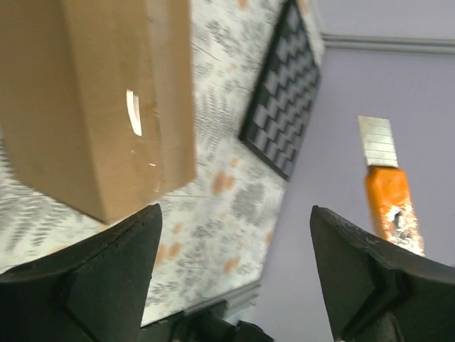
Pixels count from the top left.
Swiping the slim orange cutter located at [388, 194] away from the gripper: left or right, from the camera's view? Answer in JSON. -> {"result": "right"}
Want the box located at [80, 85] closer to the image centre? Push it from which side, left or right? Answer in JSON. -> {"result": "left"}
Which image direction, right or left, takes a centred tool away from the slim orange cutter located at [388, 194]? Answer in JSON. -> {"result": "left"}
